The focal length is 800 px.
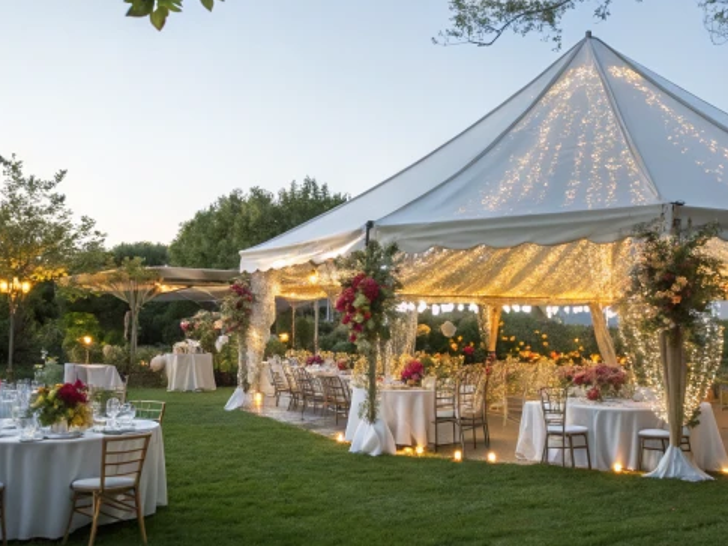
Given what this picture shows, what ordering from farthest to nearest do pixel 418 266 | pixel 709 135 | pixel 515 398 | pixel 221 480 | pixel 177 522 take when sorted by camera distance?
pixel 515 398 → pixel 418 266 → pixel 709 135 → pixel 221 480 → pixel 177 522

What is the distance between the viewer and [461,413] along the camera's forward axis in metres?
10.6

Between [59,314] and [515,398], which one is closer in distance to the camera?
[515,398]

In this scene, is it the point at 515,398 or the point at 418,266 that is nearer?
the point at 418,266

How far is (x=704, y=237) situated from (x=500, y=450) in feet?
12.9

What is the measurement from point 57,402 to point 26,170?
15214mm

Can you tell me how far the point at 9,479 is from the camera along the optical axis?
5.89 metres

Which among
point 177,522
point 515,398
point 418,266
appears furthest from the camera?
point 515,398

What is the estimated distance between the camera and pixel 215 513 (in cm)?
671

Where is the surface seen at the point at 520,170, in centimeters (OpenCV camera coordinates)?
(194, -128, 978)

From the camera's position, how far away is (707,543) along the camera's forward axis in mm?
5561

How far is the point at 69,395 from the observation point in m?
6.09

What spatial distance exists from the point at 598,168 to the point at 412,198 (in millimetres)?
2410

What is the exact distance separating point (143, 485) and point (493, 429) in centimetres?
718

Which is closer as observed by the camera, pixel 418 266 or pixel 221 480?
pixel 221 480

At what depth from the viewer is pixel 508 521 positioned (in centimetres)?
633

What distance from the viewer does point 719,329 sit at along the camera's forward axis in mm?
7968

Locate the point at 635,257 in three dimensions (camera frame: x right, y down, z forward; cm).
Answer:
(292, -17, 839)

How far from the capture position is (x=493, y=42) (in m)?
6.73

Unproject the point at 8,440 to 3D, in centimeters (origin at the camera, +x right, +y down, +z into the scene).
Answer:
(-255, 120, 596)

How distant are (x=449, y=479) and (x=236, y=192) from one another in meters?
26.3

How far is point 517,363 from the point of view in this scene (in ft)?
50.2

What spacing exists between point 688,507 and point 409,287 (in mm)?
9050
